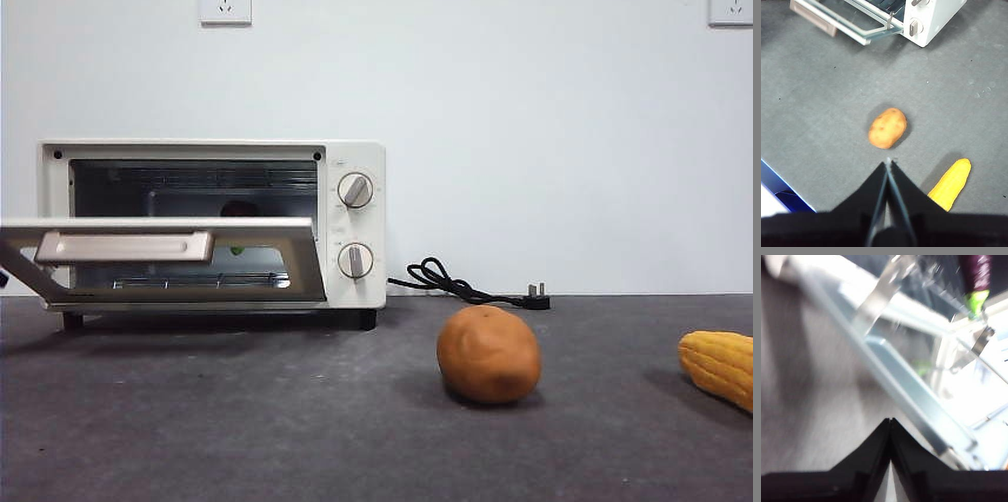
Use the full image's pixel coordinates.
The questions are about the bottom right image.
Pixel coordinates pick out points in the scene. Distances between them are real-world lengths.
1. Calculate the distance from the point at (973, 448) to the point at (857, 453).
61mm
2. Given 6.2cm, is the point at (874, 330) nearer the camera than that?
No
